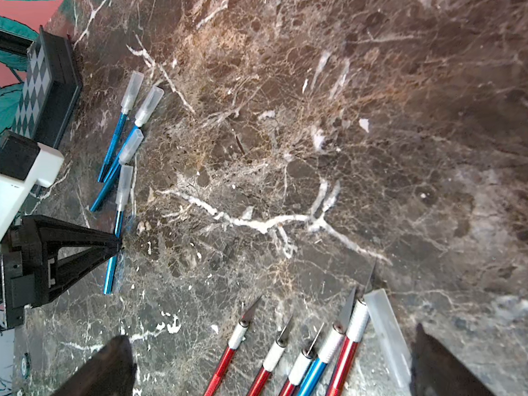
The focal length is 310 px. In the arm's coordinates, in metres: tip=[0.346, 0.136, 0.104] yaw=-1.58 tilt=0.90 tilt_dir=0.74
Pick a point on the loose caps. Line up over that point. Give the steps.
Loose caps: pixel (388, 334)
Spot straight below the gripper: (378, 300)
Gap right in the picture ≈ 0.004 m
Gap up in the picture ≈ -0.015 m
Picture right, in the arm's axes = (cos(yaw), sin(yaw)) = (cos(-1.58), sin(-1.58)) = (-0.009, -1.000)
Picture up, in the arm's axes = (-sin(yaw), cos(yaw)) = (1.000, -0.009)
Move = gap right × picture right + gap up × picture up = 0.004 × (-0.009, -1.000) + (-0.015) × (1.000, -0.009) = (-0.015, -0.004) m
Target = tip + move = (0.346, 0.136) + (-0.015, -0.004) = (0.331, 0.132) m
Distance to move = √((-0.015)² + (-0.004)²) = 0.016 m
Already lined up (within 0.02 m)? 0.016 < 0.02, so yes
